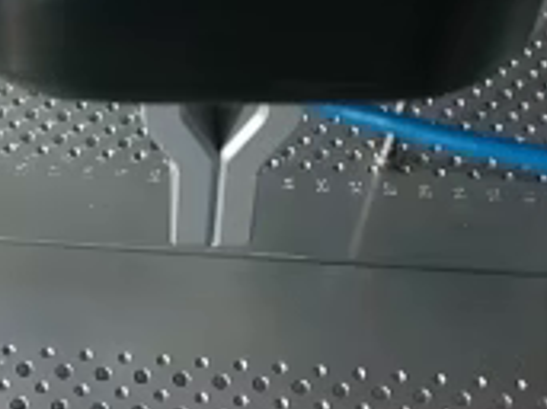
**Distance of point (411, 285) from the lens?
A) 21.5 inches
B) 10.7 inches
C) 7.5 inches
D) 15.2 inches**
A) 21.5 inches

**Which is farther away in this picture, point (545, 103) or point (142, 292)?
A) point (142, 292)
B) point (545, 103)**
B) point (545, 103)

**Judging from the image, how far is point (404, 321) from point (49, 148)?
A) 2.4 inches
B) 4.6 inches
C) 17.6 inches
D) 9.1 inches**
D) 9.1 inches

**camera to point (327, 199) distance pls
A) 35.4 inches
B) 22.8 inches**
B) 22.8 inches

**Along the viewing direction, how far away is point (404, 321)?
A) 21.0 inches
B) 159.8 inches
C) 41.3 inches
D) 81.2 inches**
A) 21.0 inches

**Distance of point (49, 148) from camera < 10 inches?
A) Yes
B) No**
B) No

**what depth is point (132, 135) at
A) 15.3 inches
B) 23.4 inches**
B) 23.4 inches

